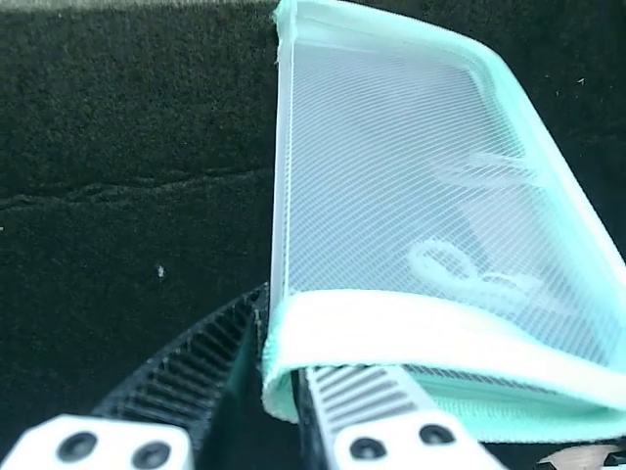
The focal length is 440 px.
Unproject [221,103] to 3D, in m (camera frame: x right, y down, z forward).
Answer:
(-0.046, -0.070, 0.249)

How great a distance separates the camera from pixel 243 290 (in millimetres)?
269

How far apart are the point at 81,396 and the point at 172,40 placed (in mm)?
218

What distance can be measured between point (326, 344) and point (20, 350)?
248 millimetres

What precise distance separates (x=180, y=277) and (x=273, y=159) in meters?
0.090

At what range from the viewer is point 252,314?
0.398 feet

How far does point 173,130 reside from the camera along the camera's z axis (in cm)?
25.1

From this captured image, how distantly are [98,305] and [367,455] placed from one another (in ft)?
0.773

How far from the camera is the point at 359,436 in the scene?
74 mm

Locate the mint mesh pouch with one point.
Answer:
(411,224)

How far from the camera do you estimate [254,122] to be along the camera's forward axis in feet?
0.825

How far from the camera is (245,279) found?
26.8 centimetres

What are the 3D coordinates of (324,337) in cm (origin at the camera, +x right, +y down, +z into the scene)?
(0.5, 2.5, 10.3)

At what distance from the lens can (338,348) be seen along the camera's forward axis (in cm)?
10.0

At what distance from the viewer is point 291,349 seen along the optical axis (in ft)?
0.334
